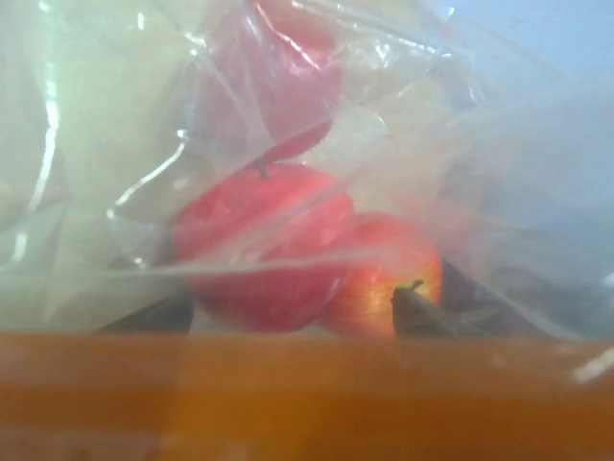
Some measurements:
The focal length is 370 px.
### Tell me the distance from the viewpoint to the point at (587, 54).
15.5 in

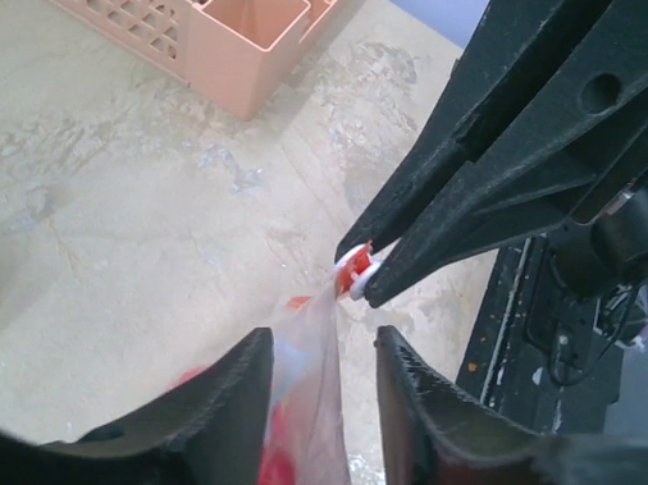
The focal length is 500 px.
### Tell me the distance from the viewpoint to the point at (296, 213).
17.7 in

